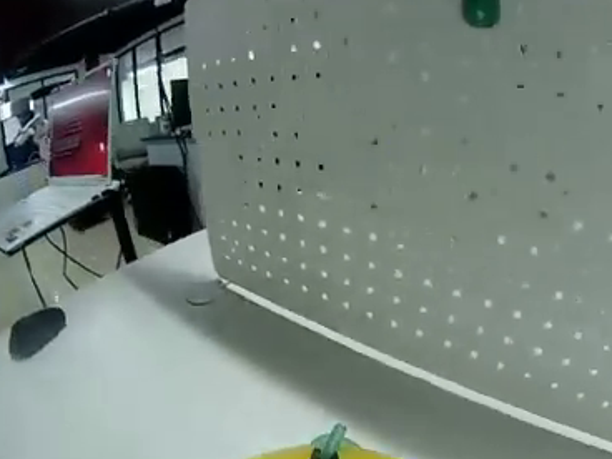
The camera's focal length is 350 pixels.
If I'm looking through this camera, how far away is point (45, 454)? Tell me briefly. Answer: Approximately 8.1 inches.
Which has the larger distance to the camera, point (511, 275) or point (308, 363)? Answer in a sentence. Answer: Point (308, 363) is further.
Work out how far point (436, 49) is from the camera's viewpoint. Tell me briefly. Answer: Somewhere near 7.9 inches.
